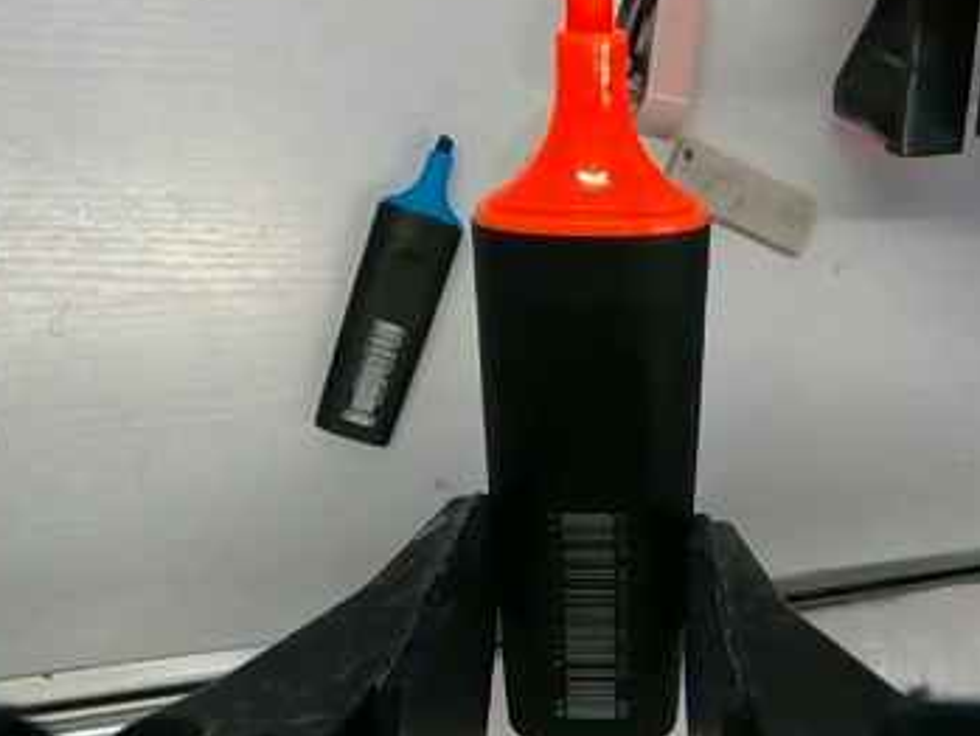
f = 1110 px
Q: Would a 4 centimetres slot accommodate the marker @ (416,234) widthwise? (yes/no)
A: yes
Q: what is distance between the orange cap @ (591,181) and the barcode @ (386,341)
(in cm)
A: 23.3 centimetres
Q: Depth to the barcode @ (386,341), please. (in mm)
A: 342 millimetres
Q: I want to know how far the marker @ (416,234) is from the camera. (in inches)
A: 13.4 inches
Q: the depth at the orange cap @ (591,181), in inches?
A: 4.8 inches
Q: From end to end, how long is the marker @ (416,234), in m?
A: 0.098 metres
